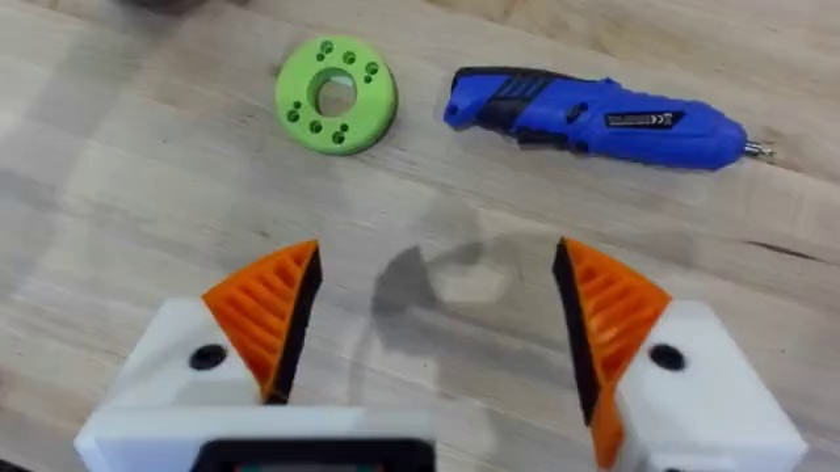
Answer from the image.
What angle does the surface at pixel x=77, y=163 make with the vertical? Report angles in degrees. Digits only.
90
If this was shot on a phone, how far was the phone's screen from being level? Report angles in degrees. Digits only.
5
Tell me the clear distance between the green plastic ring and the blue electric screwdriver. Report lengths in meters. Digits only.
0.038
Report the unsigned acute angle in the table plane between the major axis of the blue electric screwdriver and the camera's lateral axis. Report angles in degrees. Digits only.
12
